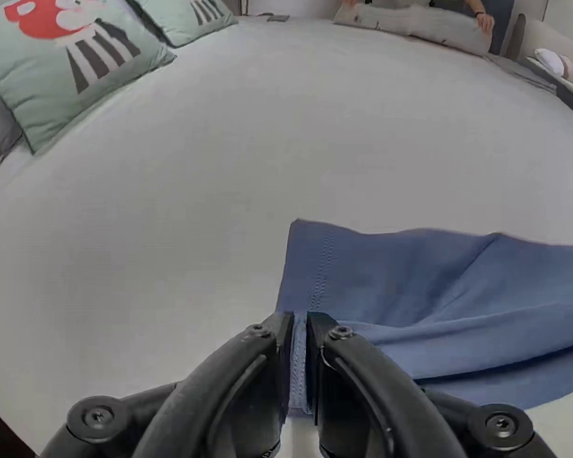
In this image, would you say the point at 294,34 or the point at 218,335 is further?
the point at 294,34

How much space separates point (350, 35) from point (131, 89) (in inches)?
27.39

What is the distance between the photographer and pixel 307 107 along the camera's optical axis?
1.162ft

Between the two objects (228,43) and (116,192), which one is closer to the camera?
(116,192)

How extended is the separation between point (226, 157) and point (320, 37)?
2.125ft

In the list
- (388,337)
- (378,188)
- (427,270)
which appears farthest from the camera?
(378,188)

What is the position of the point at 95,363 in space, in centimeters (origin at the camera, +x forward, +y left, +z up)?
(15.0, 14.1, -10.2)

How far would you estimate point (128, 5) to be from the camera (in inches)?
21.64

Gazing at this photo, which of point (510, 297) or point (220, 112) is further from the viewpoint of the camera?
point (220, 112)

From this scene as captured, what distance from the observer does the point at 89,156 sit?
29.3cm

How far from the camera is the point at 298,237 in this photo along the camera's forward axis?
0.210 meters

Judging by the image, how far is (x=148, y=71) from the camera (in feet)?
1.571

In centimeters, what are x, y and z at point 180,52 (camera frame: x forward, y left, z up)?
(57.8, 29.7, 46.7)

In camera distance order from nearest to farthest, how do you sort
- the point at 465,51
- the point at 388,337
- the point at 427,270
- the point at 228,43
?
the point at 388,337
the point at 427,270
the point at 228,43
the point at 465,51

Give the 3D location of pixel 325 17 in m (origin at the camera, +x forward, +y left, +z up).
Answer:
(1.954, -0.339, 1.988)

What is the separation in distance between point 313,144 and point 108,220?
23.6cm

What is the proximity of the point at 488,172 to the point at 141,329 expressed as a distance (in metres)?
0.398

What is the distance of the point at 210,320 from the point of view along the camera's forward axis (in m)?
0.176

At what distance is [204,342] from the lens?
0.545 ft

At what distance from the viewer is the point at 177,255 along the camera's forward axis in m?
0.207

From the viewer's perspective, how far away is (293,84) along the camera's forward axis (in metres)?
0.410

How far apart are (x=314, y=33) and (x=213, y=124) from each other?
2.148ft

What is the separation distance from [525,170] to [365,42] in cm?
62.4
